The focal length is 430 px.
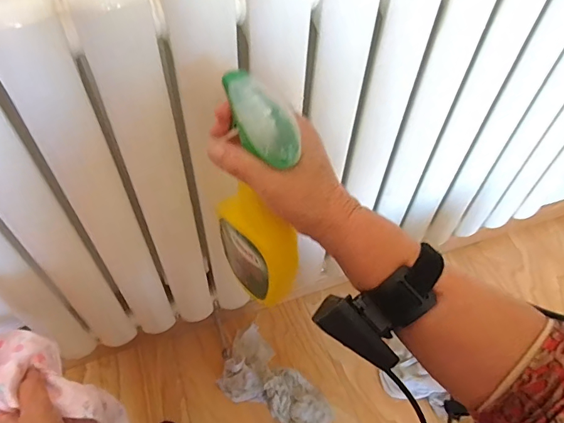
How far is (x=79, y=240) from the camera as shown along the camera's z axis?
1.614 feet

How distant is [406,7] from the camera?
428mm

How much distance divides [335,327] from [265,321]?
0.702 m

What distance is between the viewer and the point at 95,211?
1.540 feet

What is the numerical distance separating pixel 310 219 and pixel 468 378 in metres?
0.164

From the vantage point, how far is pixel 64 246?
0.491 metres

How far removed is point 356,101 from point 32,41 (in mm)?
325

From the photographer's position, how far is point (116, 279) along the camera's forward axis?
580 mm

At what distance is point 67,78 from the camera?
0.350 meters

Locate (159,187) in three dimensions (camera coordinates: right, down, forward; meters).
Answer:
(-0.141, -0.027, 0.479)

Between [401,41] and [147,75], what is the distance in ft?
0.843

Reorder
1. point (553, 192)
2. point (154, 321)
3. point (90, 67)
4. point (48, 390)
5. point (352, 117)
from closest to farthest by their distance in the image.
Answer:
point (90, 67)
point (48, 390)
point (352, 117)
point (154, 321)
point (553, 192)

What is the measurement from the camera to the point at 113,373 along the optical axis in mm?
914

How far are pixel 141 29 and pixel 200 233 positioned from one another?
0.932 feet

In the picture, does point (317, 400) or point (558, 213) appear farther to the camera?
point (558, 213)

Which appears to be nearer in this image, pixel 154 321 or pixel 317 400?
pixel 154 321

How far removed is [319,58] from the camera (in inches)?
17.07

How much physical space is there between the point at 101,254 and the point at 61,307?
0.440 ft

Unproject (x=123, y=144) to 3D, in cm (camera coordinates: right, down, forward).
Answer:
(-15.8, -6.6, 41.7)

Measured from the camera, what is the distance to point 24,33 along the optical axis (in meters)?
0.315

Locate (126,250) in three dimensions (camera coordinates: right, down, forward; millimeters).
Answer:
(-205, 52, 544)

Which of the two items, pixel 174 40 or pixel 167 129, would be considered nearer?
pixel 174 40

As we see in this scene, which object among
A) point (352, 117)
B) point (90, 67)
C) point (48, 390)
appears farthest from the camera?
point (352, 117)
